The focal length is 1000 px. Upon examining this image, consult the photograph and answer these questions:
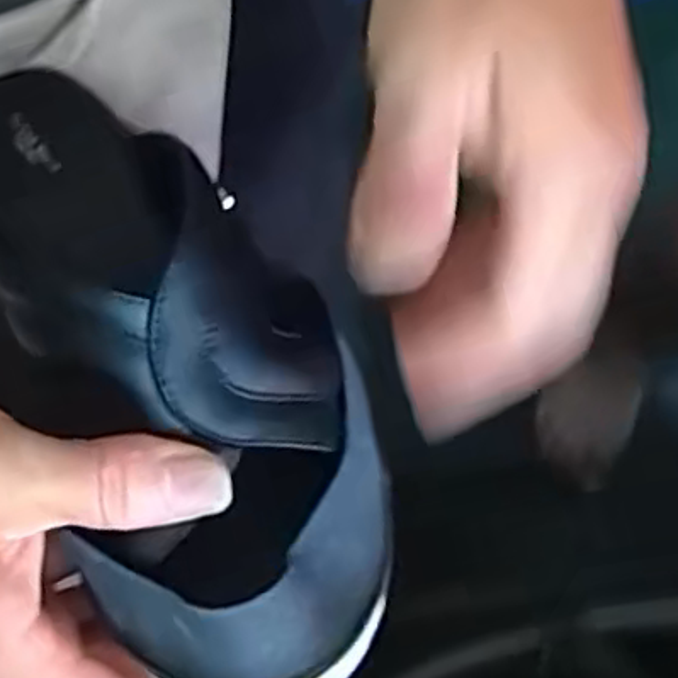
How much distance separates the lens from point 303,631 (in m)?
0.255

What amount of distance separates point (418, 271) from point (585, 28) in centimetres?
8.2

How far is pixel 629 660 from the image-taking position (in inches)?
34.68

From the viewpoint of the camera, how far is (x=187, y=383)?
0.896 feet

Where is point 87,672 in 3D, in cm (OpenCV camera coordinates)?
(-6.6, 8.7, 25.0)

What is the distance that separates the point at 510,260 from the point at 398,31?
6.9 centimetres

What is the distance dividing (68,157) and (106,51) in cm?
5.8

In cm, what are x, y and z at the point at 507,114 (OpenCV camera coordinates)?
(4.1, -5.6, 27.1)

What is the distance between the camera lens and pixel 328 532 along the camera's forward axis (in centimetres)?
27.3

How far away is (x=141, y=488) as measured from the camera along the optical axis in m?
0.256

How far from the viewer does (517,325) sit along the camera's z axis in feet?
0.975

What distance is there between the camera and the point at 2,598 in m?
0.240

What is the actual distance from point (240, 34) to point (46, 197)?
4.59 inches

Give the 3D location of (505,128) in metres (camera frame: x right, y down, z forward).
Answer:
(0.041, -0.053, 0.273)

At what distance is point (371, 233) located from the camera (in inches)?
10.06

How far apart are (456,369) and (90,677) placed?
140mm

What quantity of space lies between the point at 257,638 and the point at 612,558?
2.394 feet

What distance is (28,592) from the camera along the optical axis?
0.810 feet
